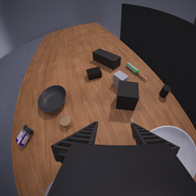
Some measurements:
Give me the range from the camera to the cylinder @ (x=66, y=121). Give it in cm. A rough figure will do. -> That's 25 centimetres.
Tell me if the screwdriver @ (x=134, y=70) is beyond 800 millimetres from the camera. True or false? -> False.
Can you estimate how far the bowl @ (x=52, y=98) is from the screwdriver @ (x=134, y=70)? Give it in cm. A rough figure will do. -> It's about 31 centimetres.
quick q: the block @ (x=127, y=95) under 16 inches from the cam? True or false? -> True.
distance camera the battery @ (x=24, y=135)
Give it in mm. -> Somewhere near 224 millimetres.
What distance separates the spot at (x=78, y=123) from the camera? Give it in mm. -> Around 267 millimetres.
